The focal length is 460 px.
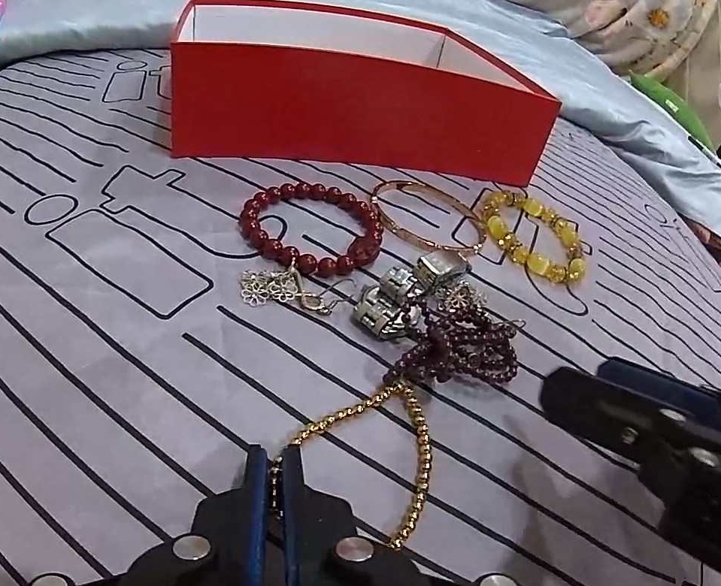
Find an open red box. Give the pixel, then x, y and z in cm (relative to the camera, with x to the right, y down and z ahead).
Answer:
(348,98), at (-0.3, -10.2, 22.8)

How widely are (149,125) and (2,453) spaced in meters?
0.22

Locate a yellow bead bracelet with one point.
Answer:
(532,237)

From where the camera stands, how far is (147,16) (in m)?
0.35

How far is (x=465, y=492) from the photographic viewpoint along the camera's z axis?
0.13 m

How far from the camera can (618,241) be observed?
11.25 inches

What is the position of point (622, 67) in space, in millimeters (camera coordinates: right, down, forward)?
(801, -670, 1092)

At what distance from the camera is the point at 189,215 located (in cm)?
19.4

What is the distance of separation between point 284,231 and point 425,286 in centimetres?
6.5

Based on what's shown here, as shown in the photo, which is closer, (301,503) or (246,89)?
(301,503)

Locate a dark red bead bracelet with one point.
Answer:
(310, 225)

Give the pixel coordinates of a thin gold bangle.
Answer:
[427,218]

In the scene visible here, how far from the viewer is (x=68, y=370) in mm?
126

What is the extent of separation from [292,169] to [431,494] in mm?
176

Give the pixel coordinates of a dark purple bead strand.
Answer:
[461, 349]

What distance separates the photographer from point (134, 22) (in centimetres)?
34.1

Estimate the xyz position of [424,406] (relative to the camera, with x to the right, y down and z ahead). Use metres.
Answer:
(0.022, 0.038, 0.153)

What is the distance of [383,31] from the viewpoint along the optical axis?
368mm

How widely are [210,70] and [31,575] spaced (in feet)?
0.72

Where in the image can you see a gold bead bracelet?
(412, 451)

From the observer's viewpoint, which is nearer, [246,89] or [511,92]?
[246,89]

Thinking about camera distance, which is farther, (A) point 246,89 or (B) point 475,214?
(B) point 475,214

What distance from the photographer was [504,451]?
0.15m
